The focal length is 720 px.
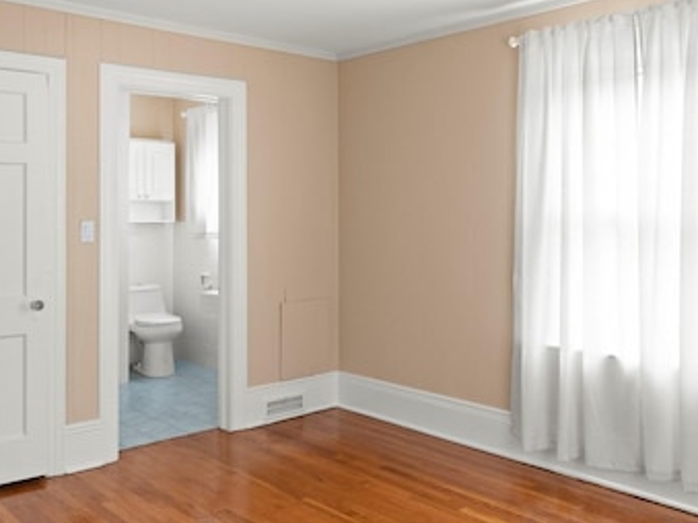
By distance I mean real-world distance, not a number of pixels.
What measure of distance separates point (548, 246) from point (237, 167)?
2.14 meters

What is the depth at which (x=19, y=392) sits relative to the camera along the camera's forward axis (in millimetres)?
3929

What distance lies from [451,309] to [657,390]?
148 centimetres

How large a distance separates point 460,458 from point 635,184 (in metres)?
1.89

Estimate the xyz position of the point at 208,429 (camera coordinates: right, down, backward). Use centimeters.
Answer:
(-98, 117, -497)

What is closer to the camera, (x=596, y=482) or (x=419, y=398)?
(x=596, y=482)

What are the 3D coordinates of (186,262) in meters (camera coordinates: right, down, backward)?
(-1.61, 0.02, -7.14)

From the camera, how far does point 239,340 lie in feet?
16.3

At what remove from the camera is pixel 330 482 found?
3.95m

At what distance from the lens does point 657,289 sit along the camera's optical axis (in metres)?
3.65

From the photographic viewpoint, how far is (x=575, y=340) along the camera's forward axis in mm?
3988

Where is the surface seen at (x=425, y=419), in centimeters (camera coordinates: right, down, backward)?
(52, 109, -493)

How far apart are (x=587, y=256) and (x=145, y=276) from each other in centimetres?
463

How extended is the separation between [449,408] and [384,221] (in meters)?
1.41

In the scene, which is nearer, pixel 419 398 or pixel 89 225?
pixel 89 225

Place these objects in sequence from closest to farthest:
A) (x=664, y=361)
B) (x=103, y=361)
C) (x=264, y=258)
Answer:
(x=664, y=361)
(x=103, y=361)
(x=264, y=258)

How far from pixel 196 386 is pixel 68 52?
3.07 metres

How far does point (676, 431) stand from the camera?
360cm

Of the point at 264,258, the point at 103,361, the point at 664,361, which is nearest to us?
the point at 664,361

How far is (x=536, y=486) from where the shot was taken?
3.89 meters

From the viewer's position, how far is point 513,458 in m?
4.34

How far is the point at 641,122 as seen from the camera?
373cm

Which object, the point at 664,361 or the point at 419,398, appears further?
the point at 419,398
